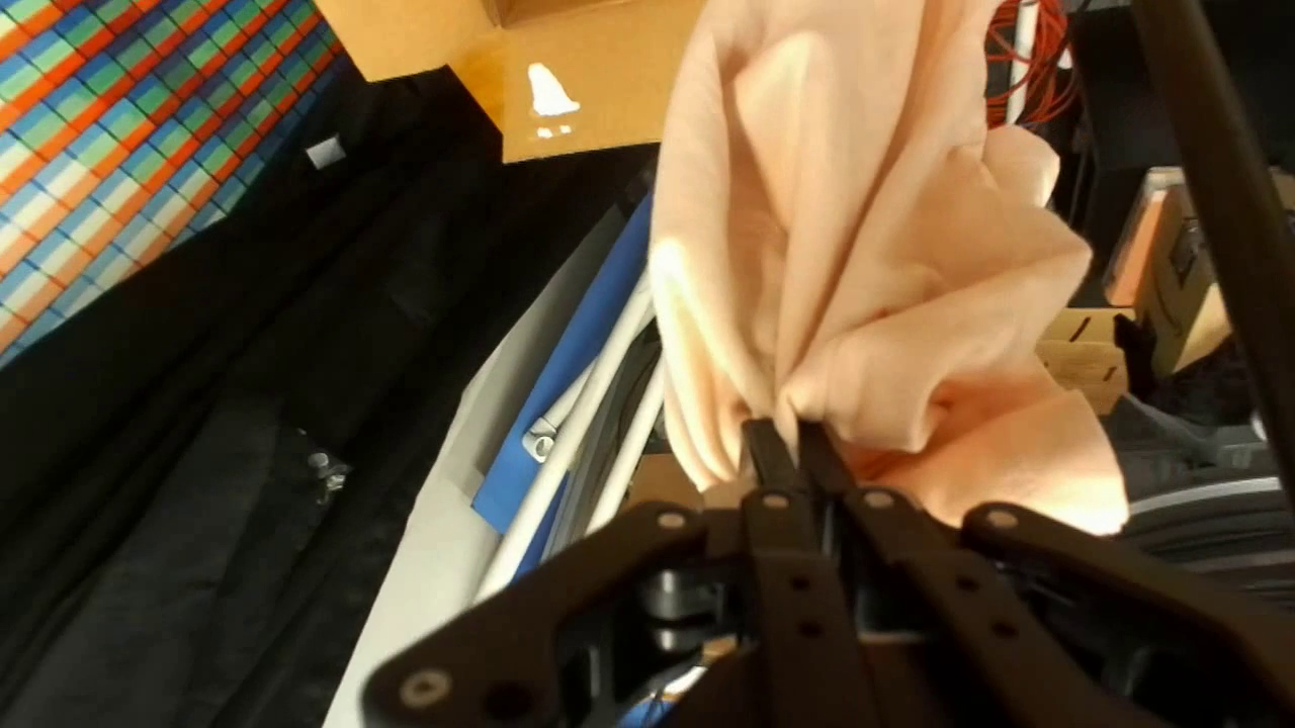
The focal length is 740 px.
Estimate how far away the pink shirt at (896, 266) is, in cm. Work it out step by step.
Real span: about 9.7 cm
Endpoints: (650, 266), (1088, 266)
Apparent span = 1088 - 650 = 438 px
Distance = focal length * real span / apparent span = 740 * 9.7 / 438 = 16.4 cm
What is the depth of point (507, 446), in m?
1.366
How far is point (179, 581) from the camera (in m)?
0.665
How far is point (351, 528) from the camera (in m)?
0.816
